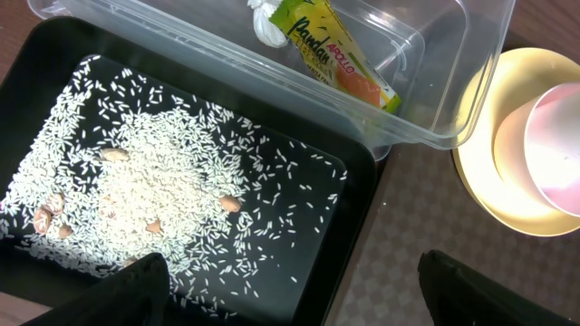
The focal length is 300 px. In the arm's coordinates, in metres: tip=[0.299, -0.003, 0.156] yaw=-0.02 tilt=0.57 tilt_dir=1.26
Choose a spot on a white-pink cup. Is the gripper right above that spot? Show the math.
White-pink cup: pixel (536, 148)
Spot straight below the gripper: (255, 218)
Gap right in the picture ~ 0.270 m
Gap up in the picture ~ 0.065 m
Picture right, in the arm's axes = (cos(yaw), sin(yaw)) = (cos(-0.02), sin(-0.02)) = (1.000, -0.020)
Picture up, in the arm's axes = (-sin(yaw), cos(yaw)) = (0.020, 1.000)
Move = gap right * picture right + gap up * picture up = 0.270 * (1.000, -0.020) + 0.065 * (0.020, 1.000) = (0.271, 0.060) m
Goal = tip + move = (0.299, -0.003) + (0.271, 0.060) = (0.570, 0.057) m
Length of the move = sqrt(0.271**2 + 0.060**2) = 0.278 m
Lined up (within 0.02 m)? 0.278 >= 0.02, so no
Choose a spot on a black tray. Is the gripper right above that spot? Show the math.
Black tray: pixel (65, 40)
Spot straight below the gripper: (255, 218)
Gap right in the picture ~ -0.147 m
Gap up in the picture ~ 0.136 m
Picture right, in the arm's axes = (cos(yaw), sin(yaw)) = (cos(-0.02), sin(-0.02)) = (1.000, -0.020)
Picture up, in the arm's axes = (-sin(yaw), cos(yaw)) = (0.020, 1.000)
Move = gap right * picture right + gap up * picture up = -0.147 * (1.000, -0.020) + 0.136 * (0.020, 1.000) = (-0.144, 0.139) m
Goal = tip + move = (0.299, -0.003) + (-0.144, 0.139) = (0.155, 0.136) m
Length of the move = sqrt((-0.144)**2 + 0.139**2) = 0.200 m
Lined up (within 0.02 m)? 0.200 >= 0.02, so no
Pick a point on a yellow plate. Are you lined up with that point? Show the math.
Yellow plate: pixel (535, 69)
Spot straight below the gripper: (255, 218)
Gap right in the picture ~ 0.290 m
Gap up in the picture ~ 0.153 m
Picture right, in the arm's axes = (cos(yaw), sin(yaw)) = (cos(-0.02), sin(-0.02)) = (1.000, -0.020)
Picture up, in the arm's axes = (-sin(yaw), cos(yaw)) = (0.020, 1.000)
Move = gap right * picture right + gap up * picture up = 0.290 * (1.000, -0.020) + 0.153 * (0.020, 1.000) = (0.293, 0.147) m
Goal = tip + move = (0.299, -0.003) + (0.293, 0.147) = (0.592, 0.144) m
Length of the move = sqrt(0.293**2 + 0.147**2) = 0.328 m
Lined up (within 0.02 m)? 0.328 >= 0.02, so no
